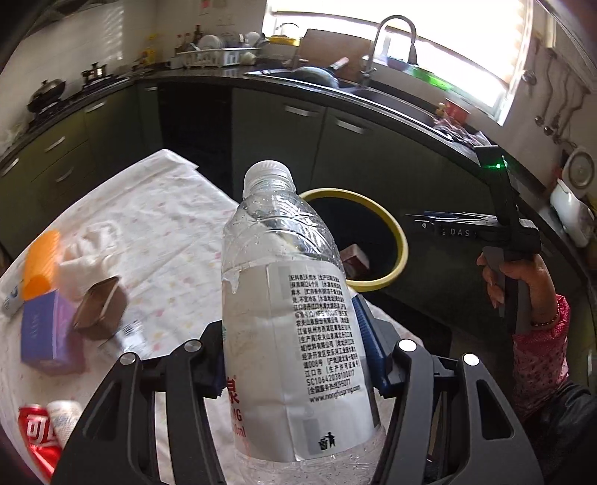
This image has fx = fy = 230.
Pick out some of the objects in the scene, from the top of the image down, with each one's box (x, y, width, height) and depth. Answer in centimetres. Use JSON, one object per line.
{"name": "white cloth", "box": [0, 150, 243, 335], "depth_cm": 29.0}
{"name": "black trash can", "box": [300, 188, 108, 104], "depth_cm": 48.8}
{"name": "brown box", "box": [340, 244, 30, 36], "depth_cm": 46.2}
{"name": "clear plastic wrapper", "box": [99, 319, 52, 41], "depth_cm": 15.8}

